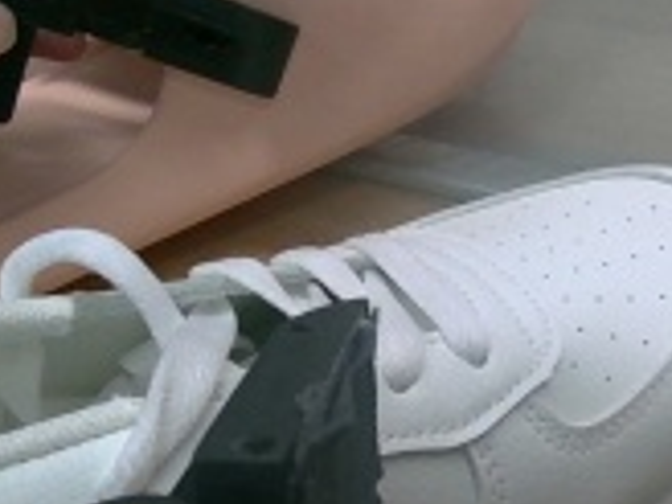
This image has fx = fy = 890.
> From the viewpoint of this shot, is pixel 26,137 under 410 mm away? Answer yes or no.
yes
> Along the viewing direction, how far away is pixel 608,260? Report lengths in millimetres.
approximately 178 mm
> If you stretched a string from pixel 6,153 straight to pixel 608,260, how long would it be? Report lengths in millimetres.
approximately 210 mm
> How far away does pixel 272,276 sit from the point where this was shot? Report lengths in millimetres.
approximately 167 mm
> What's the range from the camera to pixel 489,22? Report lengths in millimetres.
approximately 317 mm
> Check whether the distance from the camera to pixel 10,395 is below 100 mm. Answer yes or no.
no
> If I'm looking through this camera, how far away is pixel 129,92? Report lengths in millimetres.
approximately 324 mm
> From the viewpoint of this shot, is pixel 6,153 under 190 mm away? Answer yes or no.
no
